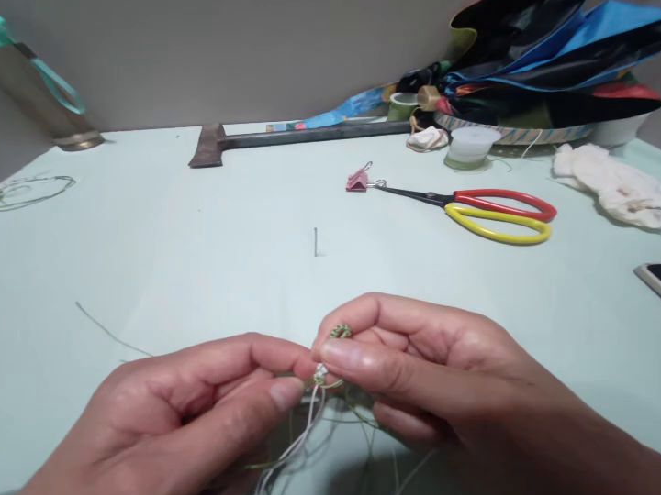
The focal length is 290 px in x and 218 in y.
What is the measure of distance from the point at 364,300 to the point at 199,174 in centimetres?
30.5

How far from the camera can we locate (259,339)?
0.385 ft

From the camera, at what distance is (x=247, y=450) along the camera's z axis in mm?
91

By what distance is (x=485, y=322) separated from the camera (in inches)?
4.65

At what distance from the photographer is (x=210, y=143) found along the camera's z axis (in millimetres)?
370

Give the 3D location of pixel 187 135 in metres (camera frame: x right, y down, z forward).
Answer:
(-0.221, -0.230, 0.436)

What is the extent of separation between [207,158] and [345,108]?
0.224 meters

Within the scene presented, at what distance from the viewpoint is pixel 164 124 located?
1.392 metres

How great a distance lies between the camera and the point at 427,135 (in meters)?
0.367

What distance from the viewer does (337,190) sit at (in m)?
0.310

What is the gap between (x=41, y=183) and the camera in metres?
0.336

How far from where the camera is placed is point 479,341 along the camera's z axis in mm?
111

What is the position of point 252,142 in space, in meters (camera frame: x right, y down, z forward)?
(-0.106, -0.189, 0.389)

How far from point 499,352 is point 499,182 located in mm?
280

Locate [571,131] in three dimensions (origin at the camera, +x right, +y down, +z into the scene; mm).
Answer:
(263, -168, 333)

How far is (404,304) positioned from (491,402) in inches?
2.04
